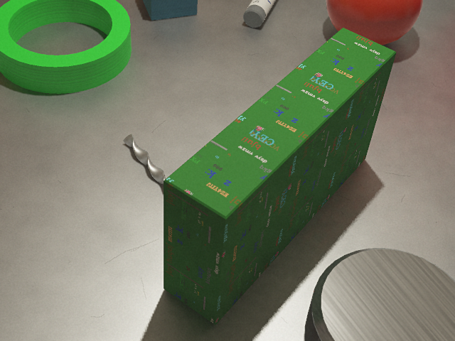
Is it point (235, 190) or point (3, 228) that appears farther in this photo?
point (3, 228)

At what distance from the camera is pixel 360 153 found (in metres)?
0.46

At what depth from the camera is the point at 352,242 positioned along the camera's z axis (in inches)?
16.90

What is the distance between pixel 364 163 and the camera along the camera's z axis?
47.8cm

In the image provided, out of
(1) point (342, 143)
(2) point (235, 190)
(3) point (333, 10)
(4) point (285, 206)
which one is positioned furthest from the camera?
(3) point (333, 10)

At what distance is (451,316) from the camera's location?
355 mm

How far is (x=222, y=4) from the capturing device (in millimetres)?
600

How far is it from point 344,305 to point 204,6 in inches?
12.89

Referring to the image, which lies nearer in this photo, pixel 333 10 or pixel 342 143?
pixel 342 143

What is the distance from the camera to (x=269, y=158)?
34.6cm

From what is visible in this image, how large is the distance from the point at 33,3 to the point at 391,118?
285mm

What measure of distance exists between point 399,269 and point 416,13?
24.6 cm

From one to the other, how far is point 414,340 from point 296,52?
280mm

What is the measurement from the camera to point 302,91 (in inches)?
15.09

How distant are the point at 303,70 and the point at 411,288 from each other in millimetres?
132

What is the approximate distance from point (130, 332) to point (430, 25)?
0.38 metres

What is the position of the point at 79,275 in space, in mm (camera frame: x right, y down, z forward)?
(-84, 60, 400)

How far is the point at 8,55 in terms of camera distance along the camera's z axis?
0.50 metres

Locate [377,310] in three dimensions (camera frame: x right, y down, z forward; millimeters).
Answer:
(75, 70, 355)

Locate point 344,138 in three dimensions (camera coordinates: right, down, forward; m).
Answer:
(0.068, -0.019, 0.414)

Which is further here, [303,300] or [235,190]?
[303,300]

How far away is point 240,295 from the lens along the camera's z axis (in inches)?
15.53

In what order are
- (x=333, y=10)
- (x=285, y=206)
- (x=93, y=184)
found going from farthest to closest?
(x=333, y=10)
(x=93, y=184)
(x=285, y=206)
